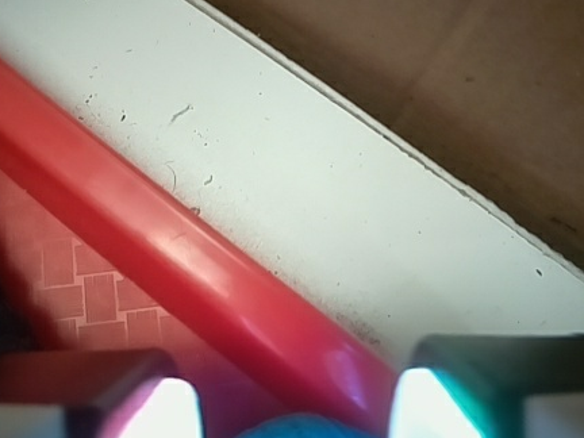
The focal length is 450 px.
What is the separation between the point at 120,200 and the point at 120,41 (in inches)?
2.07

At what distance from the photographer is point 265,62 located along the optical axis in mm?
111

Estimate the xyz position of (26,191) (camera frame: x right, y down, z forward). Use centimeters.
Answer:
(-5.7, -0.6, 9.3)

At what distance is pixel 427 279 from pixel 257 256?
4.0cm

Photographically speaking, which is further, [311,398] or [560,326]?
[560,326]

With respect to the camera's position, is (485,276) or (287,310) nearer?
(287,310)

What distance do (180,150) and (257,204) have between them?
22 mm

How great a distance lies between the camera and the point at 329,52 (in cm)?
11.1

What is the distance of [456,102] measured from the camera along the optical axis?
101mm

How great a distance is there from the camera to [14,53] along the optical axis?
0.348 feet

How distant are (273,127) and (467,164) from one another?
5.2 centimetres

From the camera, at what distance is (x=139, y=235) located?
7.8 centimetres

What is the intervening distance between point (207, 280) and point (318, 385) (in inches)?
1.02

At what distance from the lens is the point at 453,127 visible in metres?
0.109

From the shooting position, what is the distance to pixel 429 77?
3.90 inches

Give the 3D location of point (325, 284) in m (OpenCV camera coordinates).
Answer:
(0.007, 0.015, 0.101)

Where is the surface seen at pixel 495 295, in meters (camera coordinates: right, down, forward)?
(0.048, 0.018, 0.104)

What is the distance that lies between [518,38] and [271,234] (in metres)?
0.062

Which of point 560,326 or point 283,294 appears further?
point 560,326

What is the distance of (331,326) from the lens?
77 millimetres

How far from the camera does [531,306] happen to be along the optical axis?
10.4cm
